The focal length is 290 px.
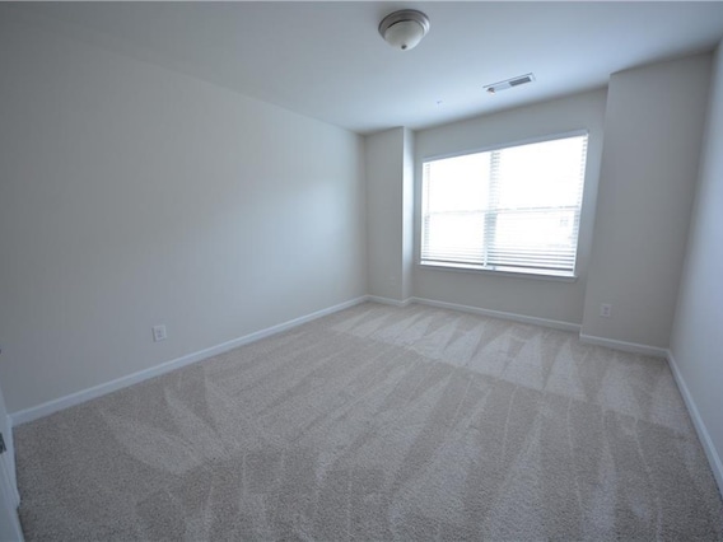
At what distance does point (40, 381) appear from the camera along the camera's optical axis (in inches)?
74.9

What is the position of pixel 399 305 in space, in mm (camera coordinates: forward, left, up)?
(4147, -537, -492)

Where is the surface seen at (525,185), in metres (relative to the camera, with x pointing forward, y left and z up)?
(3.21, -1.80, 0.95)

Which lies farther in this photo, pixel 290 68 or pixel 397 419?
pixel 290 68

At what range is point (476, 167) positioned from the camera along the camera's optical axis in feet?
11.6

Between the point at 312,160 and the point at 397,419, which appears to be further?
the point at 312,160

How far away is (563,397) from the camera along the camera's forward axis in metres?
1.98

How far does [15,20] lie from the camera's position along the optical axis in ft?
5.53

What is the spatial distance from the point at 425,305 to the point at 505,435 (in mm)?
2548

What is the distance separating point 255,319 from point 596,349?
3.27 metres

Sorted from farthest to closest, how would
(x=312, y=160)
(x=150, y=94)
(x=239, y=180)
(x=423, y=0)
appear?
1. (x=312, y=160)
2. (x=239, y=180)
3. (x=150, y=94)
4. (x=423, y=0)

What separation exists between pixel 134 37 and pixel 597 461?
11.8 ft

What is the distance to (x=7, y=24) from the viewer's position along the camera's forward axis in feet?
5.47

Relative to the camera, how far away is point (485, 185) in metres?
3.49

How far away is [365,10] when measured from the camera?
168 cm

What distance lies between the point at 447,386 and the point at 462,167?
2.68 m

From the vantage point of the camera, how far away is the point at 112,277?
2.12 metres

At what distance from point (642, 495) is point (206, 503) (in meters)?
1.92

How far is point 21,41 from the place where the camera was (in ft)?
5.61

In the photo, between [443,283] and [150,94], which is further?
[443,283]

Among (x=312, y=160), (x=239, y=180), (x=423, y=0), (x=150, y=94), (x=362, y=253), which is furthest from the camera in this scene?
(x=362, y=253)

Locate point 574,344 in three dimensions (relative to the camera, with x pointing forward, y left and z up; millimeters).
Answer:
(2788, -2039, -697)

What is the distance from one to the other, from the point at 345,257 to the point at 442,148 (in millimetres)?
1892
